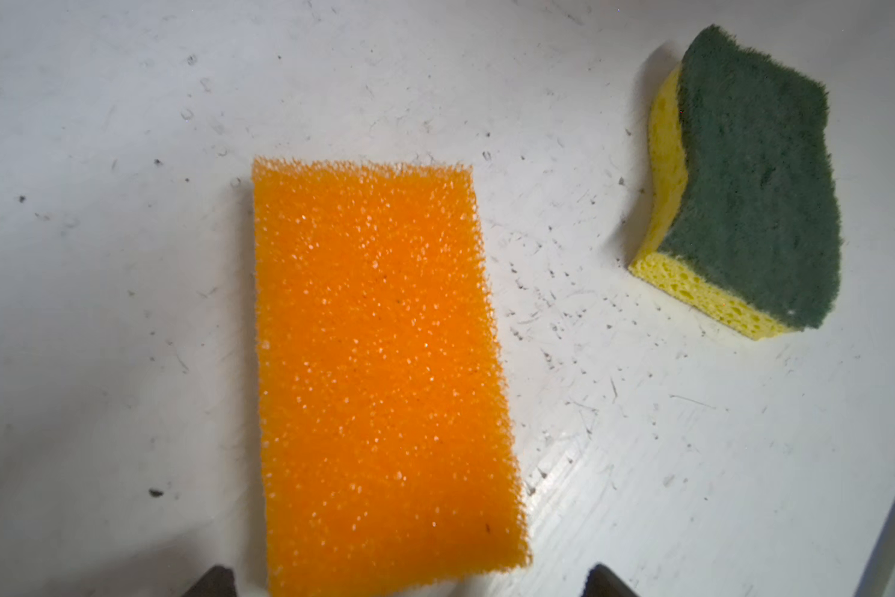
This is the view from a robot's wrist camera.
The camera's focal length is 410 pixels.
longest dimension the orange-topped sponge
=> 12 centimetres
width of the orange-topped sponge?
=> 7 centimetres
How far back from the lens is the orange-topped sponge?
=> 11 centimetres
